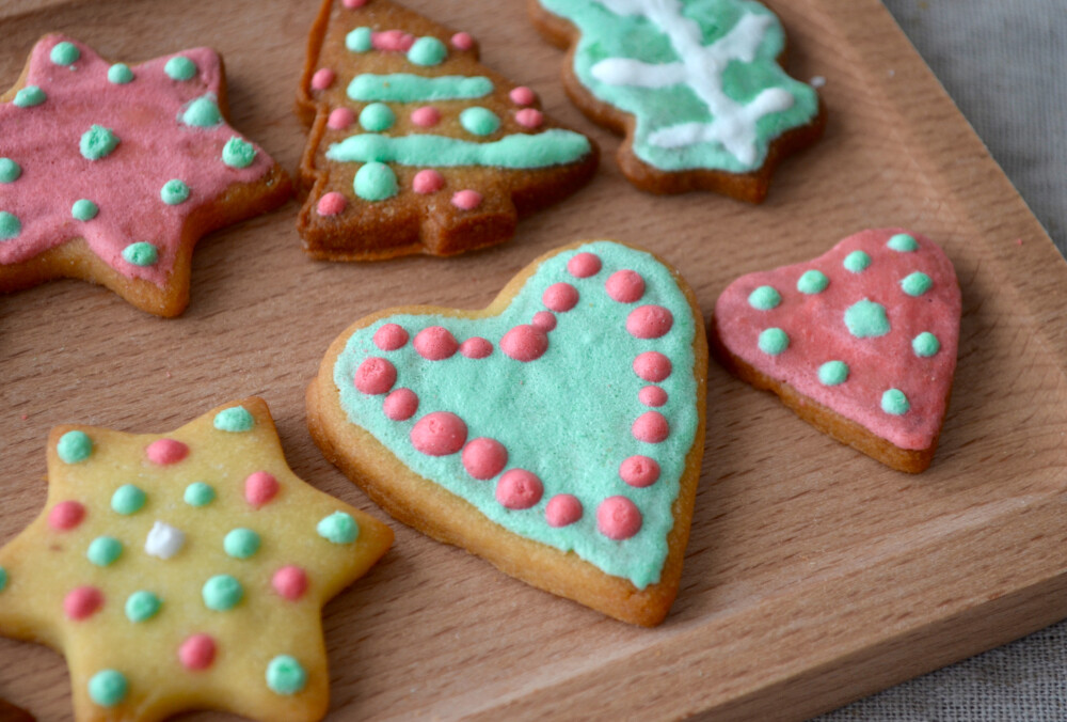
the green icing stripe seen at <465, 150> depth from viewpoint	28.3 centimeters
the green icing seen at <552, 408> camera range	25.8 centimeters
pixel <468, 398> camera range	25.7 centimeters
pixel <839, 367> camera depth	26.5 centimeters
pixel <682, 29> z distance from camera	30.2 centimeters
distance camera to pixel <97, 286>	27.7 centimeters
